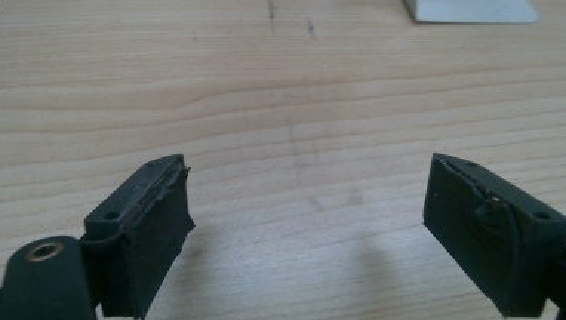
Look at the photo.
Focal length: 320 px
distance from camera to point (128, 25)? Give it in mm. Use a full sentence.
The distance from the camera to point (128, 25) is 167 mm.
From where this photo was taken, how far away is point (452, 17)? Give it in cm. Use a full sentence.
Point (452, 17) has a depth from the camera of 19.2 cm.
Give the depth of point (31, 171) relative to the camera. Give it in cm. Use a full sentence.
In this image, the depth of point (31, 171) is roughly 12.4 cm.
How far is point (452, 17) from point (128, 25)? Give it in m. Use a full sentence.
A straight line from point (452, 17) to point (128, 25) would be 0.186 m long.
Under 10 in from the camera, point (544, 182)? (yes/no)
yes
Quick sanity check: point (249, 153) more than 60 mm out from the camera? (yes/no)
yes
